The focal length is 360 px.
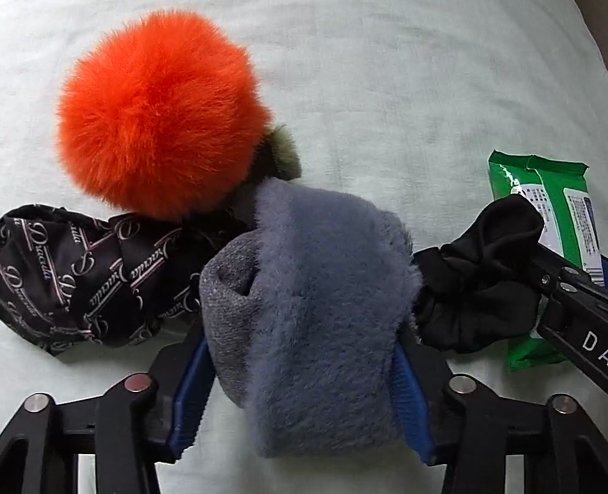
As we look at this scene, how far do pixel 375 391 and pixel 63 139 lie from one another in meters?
0.12

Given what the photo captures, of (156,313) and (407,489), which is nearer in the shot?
(156,313)

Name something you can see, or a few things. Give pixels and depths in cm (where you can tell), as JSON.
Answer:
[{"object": "small olive tuft", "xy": [281, 152]}, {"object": "black printed pouch", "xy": [79, 287], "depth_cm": 10.3}, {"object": "grey fleece sock", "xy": [313, 322], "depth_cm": 9.0}, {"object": "black scrunchie", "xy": [483, 287], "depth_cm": 13.4}, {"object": "orange pompom", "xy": [161, 117], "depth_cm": 8.6}, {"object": "pale green bedsheet", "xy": [302, 12], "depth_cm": 17.0}]

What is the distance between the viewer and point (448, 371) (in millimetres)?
83

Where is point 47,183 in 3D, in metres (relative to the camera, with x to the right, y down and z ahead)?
(-0.123, -0.029, 0.141)

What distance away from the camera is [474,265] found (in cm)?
13.6

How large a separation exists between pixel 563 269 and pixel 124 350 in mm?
187

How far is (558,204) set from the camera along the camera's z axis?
0.15m

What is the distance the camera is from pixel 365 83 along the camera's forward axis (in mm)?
168

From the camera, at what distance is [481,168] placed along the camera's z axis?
171 mm

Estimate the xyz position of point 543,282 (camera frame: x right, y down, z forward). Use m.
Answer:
(0.099, 0.016, 0.126)

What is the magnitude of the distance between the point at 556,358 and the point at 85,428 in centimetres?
19.2

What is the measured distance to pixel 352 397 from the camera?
0.09 m

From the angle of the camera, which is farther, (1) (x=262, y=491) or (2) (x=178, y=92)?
(1) (x=262, y=491)

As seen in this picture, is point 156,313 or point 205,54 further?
point 156,313

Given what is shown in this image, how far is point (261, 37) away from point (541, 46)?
0.683 feet

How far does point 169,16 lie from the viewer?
89mm

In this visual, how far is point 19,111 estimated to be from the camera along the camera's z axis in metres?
0.14
